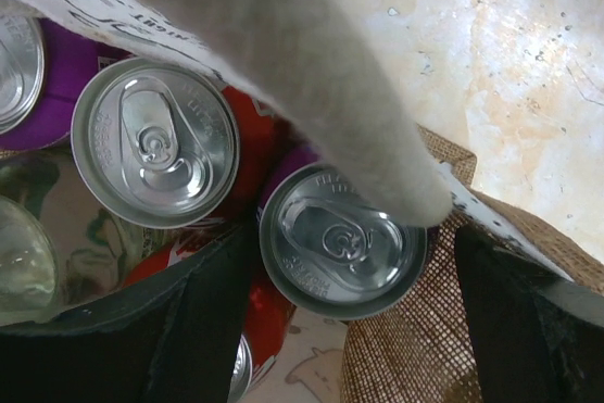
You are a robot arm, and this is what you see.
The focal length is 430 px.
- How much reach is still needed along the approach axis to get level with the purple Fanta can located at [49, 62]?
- about 0.029 meters
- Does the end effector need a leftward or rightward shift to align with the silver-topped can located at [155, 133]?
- left
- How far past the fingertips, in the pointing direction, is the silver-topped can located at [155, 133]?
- about 0.012 meters
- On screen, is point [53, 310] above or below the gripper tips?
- below
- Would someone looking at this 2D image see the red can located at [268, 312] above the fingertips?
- no
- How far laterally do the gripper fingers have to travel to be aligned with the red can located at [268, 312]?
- 0.030 meters left
